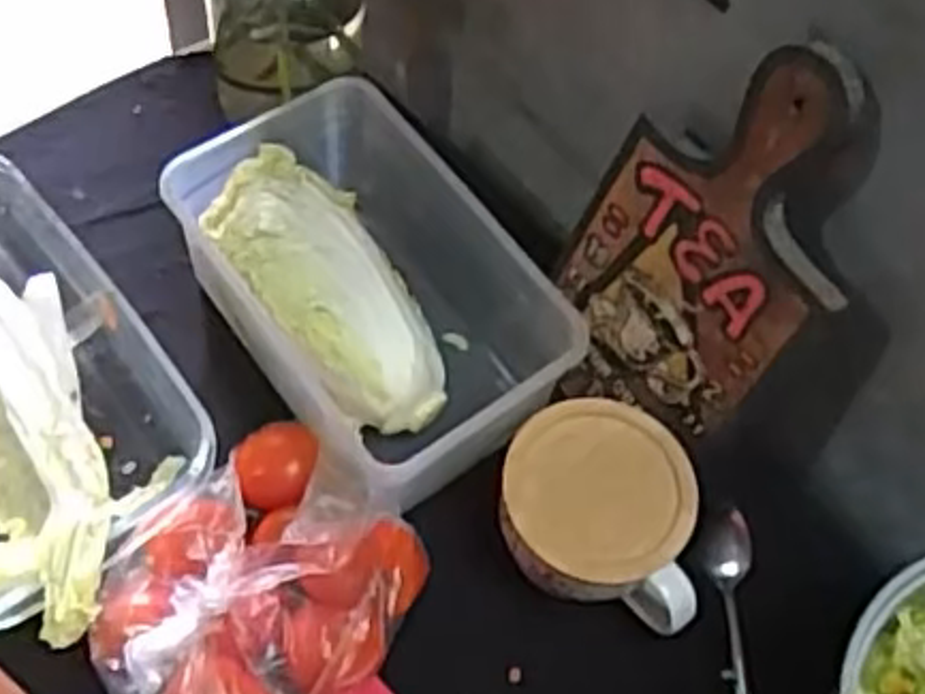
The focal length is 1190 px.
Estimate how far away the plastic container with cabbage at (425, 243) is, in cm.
72.1
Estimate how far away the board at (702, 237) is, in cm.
61.3
